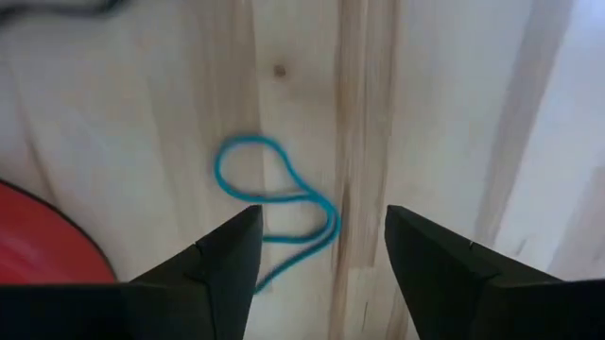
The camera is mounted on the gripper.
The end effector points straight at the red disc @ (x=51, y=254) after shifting 4.6 in left and 0.9 in down.
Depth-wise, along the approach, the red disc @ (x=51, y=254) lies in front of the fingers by 0.5 in.
